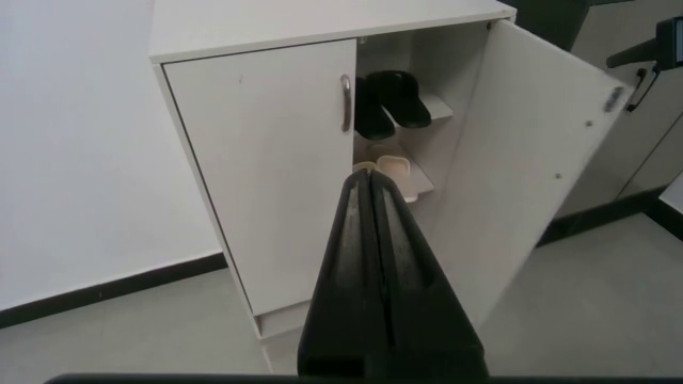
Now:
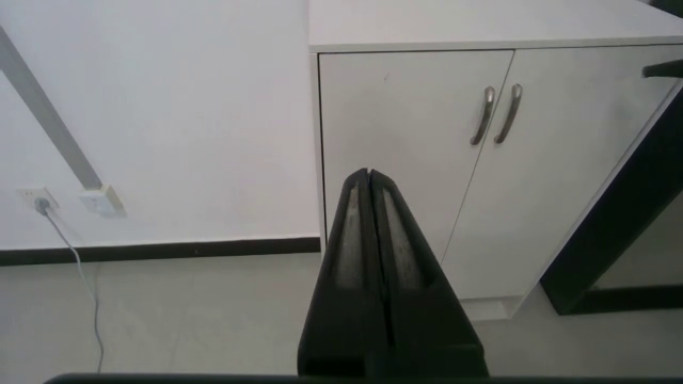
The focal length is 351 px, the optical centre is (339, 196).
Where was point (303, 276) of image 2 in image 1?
[229, 292]
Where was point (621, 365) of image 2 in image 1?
[528, 302]
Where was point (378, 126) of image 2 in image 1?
[247, 128]
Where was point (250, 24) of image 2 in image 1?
[103, 42]
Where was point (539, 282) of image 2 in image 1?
hidden
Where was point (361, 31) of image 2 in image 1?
[204, 37]
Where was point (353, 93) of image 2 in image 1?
[210, 99]
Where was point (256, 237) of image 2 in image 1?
[171, 263]
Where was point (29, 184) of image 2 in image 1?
out of view
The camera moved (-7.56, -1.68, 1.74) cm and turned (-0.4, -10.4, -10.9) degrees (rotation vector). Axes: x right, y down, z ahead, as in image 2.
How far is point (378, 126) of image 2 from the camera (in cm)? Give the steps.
In image 1: (247, 128)
Lens distortion: small
Without the rotation = (247, 128) rotated by (0.4, 10.4, 10.9) degrees = (326, 117)
Shift in x = 326 - 378 = -52 px
Pixels from centre = 326 - 339 = -13 px
Depth = (focal length * move right - pixels from centre * move ahead) / shift = (351 * (-7.56) - (-13) * 1.74) / (-52) = (-2653.56 - (-22.62)) / (-52) = -2630.94 / (-52) = 50.6 cm
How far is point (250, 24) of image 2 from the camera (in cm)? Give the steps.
In image 1: (103, 42)
Lens distortion: small
Without the rotation = (103, 42) rotated by (0.4, 10.4, 10.9) degrees = (215, 20)
Shift in x = 215 - 250 = -35 px
Pixels from centre = 215 - 339 = -124 px
Depth = (focal length * move right - pixels from centre * move ahead) / shift = (351 * (-7.56) - (-124) * 1.74) / (-35) = (-2653.56 - (-215.76)) / (-35) = -2437.8 / (-35) = 69.7 cm
